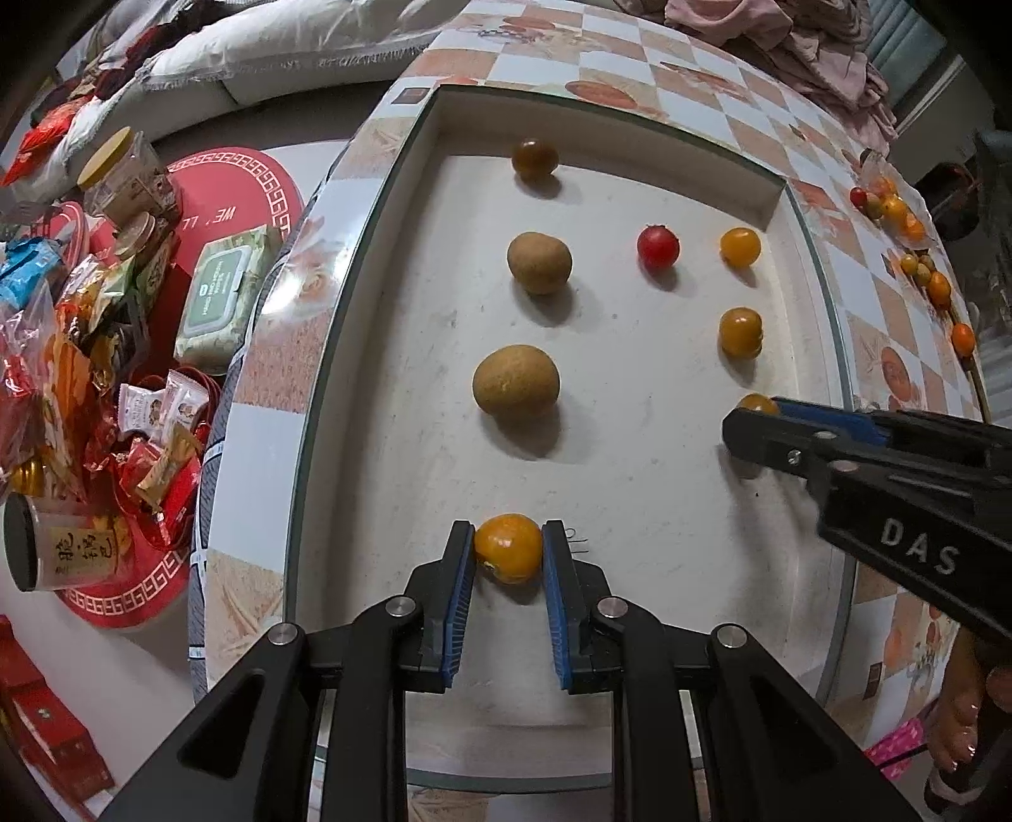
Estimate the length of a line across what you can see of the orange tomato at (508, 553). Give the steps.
True size ≈ 2.2 cm
Endpoints: (508, 513), (508, 584)
Size in the image = 584 − 513 = 71 px
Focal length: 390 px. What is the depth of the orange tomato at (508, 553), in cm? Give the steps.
Distance = focal length × true size / size in the image = 390 × 2.2 / 71 = 12.1 cm
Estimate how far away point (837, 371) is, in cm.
13.3
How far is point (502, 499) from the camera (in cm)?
13.3
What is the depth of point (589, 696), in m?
0.12
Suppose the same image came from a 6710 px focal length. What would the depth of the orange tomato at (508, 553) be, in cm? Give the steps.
Distance = focal length × true size / size in the image = 6710 × 2.2 / 71 = 207.9 cm
